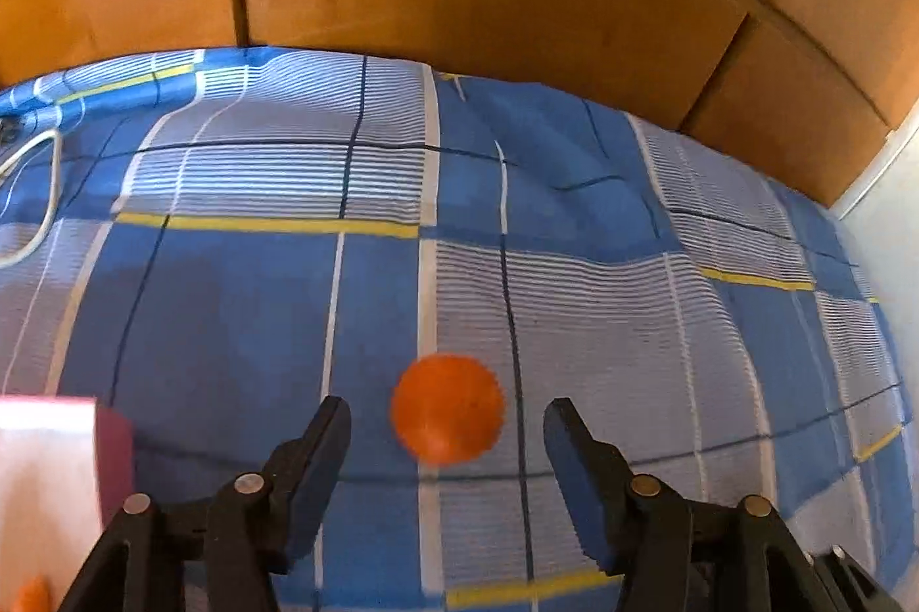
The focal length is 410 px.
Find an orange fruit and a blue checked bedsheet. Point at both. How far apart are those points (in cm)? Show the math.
Orange fruit: pixel (447, 404), depth ≈ 12.4 cm
Blue checked bedsheet: pixel (275, 227), depth ≈ 17.7 cm
Gap across the image ≈ 10.4 cm
Depth gap = 17.7 - 12.4 = 5.3 cm
Distance = √(gap across the image² + depth gap²) = √(10.4² + 5.3²) = 11.7 cm
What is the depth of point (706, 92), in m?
0.278
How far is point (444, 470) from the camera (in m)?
0.142
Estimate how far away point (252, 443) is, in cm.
13.1
